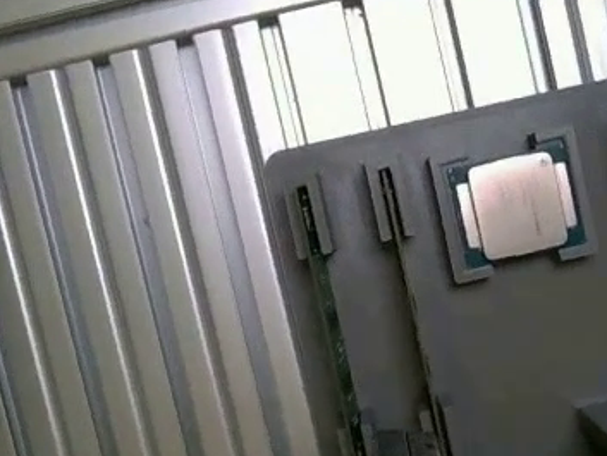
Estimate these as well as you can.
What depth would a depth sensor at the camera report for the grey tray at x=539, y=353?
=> Approximately 30.3 centimetres.
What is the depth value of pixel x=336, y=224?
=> Approximately 31.2 centimetres.
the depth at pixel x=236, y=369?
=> Approximately 32.3 centimetres.
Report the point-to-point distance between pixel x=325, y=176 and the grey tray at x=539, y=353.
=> Approximately 12.8 centimetres.
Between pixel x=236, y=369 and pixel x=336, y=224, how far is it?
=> Approximately 8.4 centimetres.
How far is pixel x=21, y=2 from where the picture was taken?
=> Approximately 33.1 centimetres.
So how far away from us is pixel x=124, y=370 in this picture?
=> Approximately 32.7 centimetres.
